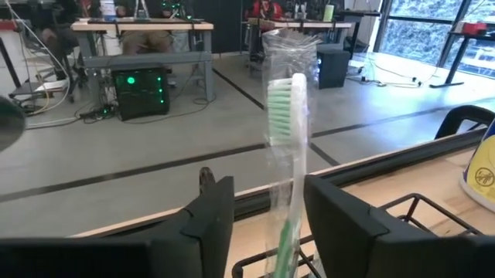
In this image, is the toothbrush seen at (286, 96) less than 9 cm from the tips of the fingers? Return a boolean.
True
